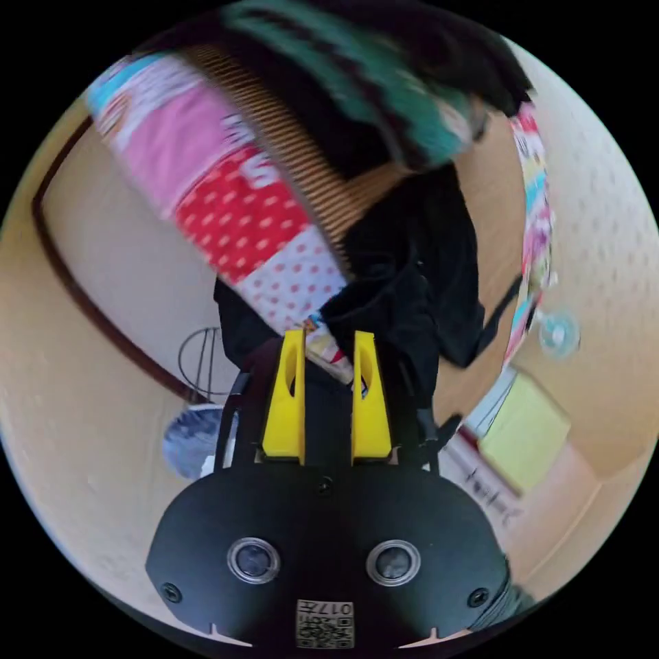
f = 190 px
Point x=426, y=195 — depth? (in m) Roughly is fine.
0.27

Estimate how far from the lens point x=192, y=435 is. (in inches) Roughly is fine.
20

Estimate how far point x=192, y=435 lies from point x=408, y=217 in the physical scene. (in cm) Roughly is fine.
83

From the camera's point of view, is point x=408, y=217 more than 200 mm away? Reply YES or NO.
YES

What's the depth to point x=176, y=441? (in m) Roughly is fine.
0.50

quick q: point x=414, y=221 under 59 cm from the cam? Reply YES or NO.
YES

